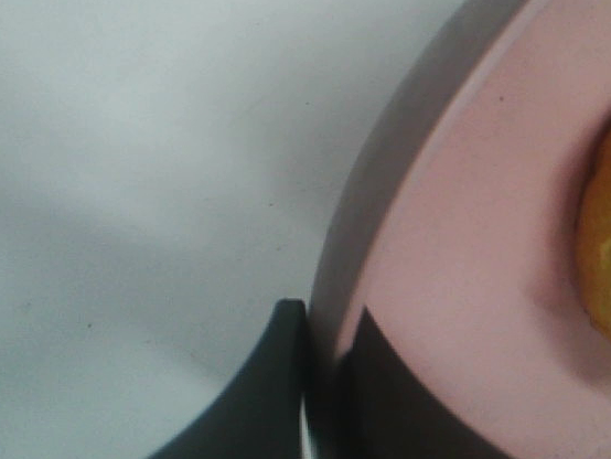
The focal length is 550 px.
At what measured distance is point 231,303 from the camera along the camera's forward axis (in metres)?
0.245

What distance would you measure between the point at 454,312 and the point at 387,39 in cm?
13.5

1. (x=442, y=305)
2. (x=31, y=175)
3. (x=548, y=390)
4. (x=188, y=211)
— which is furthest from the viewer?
(x=188, y=211)

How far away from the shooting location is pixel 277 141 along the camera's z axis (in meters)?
0.219

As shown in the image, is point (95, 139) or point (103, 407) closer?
point (95, 139)

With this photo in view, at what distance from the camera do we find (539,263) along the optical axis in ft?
0.437

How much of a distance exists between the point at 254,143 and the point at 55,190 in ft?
0.238

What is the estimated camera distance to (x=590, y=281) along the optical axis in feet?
0.445

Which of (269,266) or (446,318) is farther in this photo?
(269,266)

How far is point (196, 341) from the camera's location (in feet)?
0.806

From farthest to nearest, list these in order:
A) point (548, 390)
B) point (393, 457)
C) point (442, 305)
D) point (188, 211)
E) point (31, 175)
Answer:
point (188, 211) > point (31, 175) > point (548, 390) > point (442, 305) > point (393, 457)

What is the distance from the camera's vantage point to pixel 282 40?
202mm

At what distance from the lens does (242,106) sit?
206 millimetres

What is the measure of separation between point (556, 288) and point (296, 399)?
83mm

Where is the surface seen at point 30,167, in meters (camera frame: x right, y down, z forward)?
(-0.092, -0.021, 0.185)

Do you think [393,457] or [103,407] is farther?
[103,407]

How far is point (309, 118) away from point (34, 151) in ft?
0.328

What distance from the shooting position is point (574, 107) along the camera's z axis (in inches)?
4.58

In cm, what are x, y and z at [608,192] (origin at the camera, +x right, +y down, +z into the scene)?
(7.0, -0.9, 12.6)

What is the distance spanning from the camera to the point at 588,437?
0.508 feet

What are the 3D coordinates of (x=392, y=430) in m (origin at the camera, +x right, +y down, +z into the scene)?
(0.011, 0.026, 0.072)

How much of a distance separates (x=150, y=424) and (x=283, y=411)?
0.200 meters

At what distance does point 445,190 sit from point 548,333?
0.058 m
